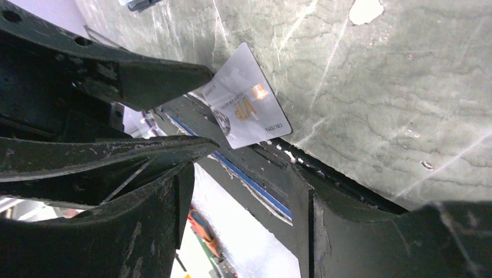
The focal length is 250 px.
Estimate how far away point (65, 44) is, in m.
0.15
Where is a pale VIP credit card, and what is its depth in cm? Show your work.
Location: (246, 109)
Endpoints: (223, 65), (262, 140)
Span in pixels = √((262 − 223)² + (140 − 65)²) = 85 px
Physical span ≈ 5.4 cm
Distance = focal length × physical span / span in pixels = 250 × 5.4 / 85 = 15.9 cm
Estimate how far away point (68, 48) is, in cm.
14.6
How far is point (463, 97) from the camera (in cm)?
6.6
